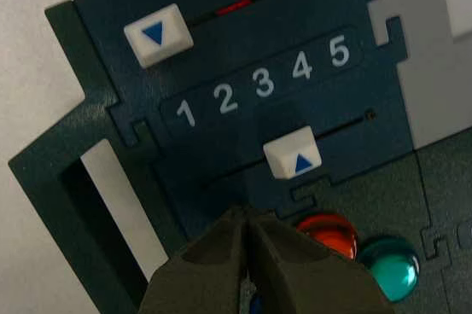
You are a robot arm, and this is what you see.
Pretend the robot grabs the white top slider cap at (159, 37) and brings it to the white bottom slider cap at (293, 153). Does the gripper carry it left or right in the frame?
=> Right.
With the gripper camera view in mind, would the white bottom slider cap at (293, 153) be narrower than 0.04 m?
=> Yes.
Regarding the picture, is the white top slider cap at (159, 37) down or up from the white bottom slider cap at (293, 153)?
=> Up.
